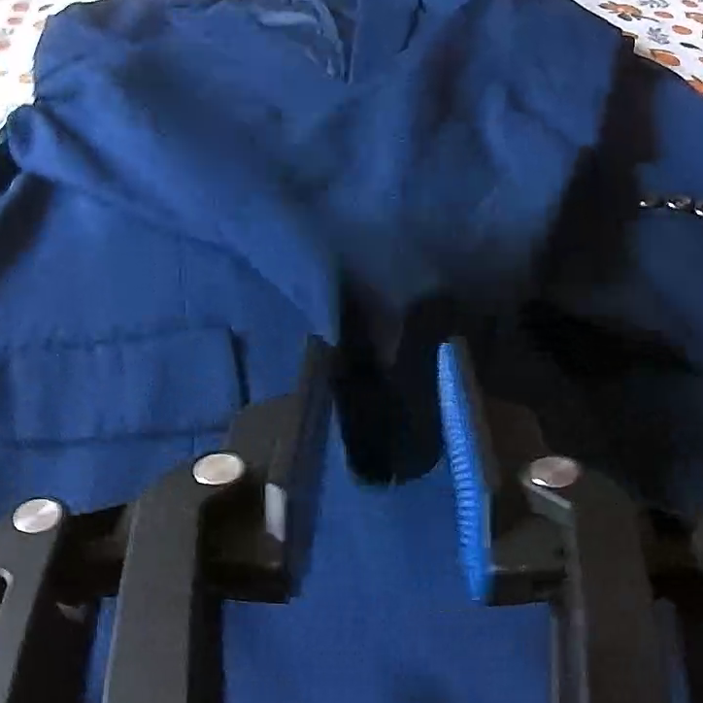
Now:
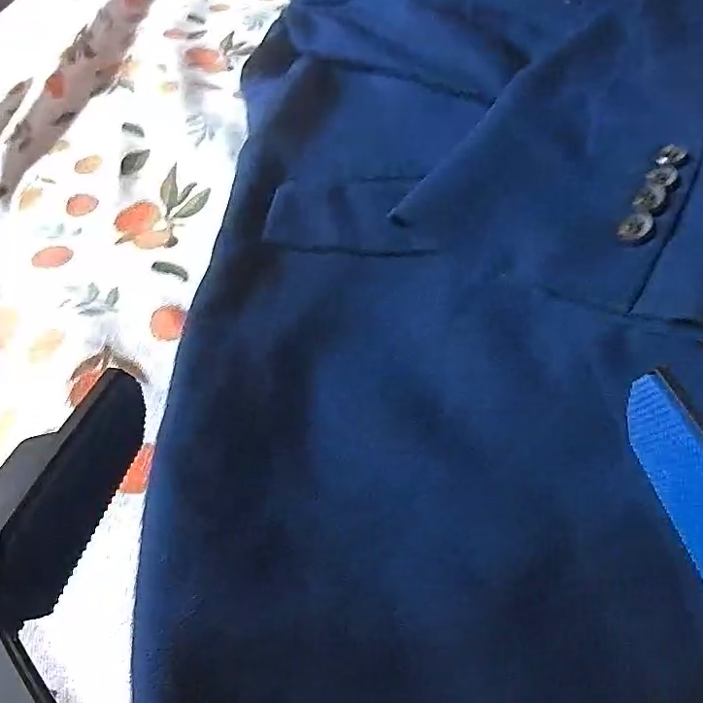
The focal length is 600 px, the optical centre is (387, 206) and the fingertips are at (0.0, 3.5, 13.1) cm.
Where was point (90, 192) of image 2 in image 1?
out of view
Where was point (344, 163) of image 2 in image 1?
[23, 323]
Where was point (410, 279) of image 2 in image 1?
[53, 480]
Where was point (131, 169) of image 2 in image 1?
out of view
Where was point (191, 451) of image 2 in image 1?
out of view
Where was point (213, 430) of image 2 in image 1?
out of view
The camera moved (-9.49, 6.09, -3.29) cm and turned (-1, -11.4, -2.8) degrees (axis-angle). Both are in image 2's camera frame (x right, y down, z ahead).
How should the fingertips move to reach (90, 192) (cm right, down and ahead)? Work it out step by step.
In image 1: out of view, so can't triangulate
Depth by eye ≈ 29.9 cm
Right of the camera ≈ -16.2 cm
Down from the camera ≈ -0.8 cm
From the fingertips = (right, down, depth) − fingertips = (-16.2, -0.8, 29.9) − (0.0, 3.5, 13.1) = (-16.2, -4.3, 16.8) cm
Between the fingers? no
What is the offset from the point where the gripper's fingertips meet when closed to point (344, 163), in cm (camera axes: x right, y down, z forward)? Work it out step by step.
In image 1: (23, 323)
Lens distortion: too large to triangulate
Depth by eye ≈ 28.1 cm
Right of the camera = (x − centre x) × depth ÷ focal length = (344 − 387) × 28.1 ÷ 600 = -2.0 cm
Down from the camera = (y − centre y) × depth ÷ focal length = (163 − 206) × 28.1 ÷ 600 = -2.0 cm
From the fingertips = (right, down, depth) − fingertips = (-2.0, -2.0, 28.1) − (0.0, 3.5, 13.1) = (-2.0, -5.5, 15.0) cm
Between the fingers? no
